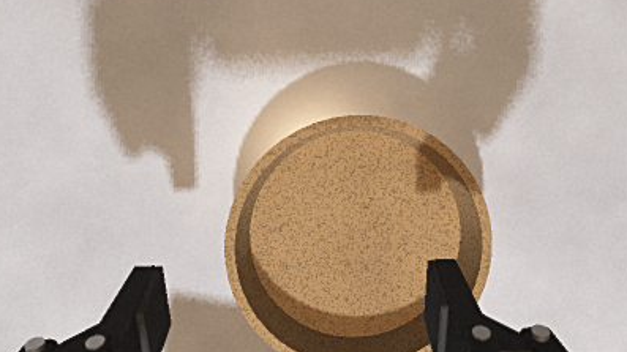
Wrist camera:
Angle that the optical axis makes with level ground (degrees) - 79 degrees
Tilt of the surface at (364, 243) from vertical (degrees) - 90 degrees
